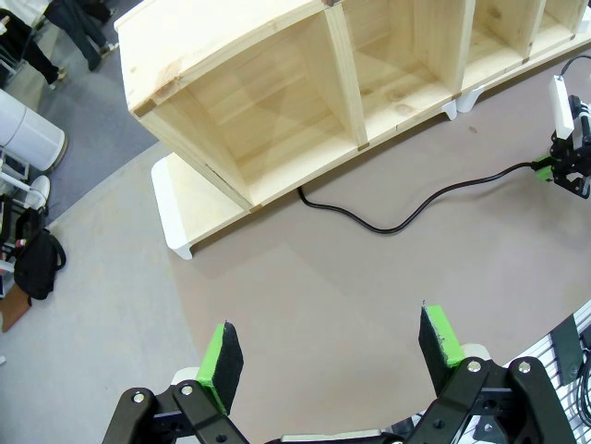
| estimated depth of the point at 66,110 | 72.9 in |
| the point at 454,73 distance from viewpoint | 16.9 in |
| lens-to-point at 13,163 distance | 67.3 in |
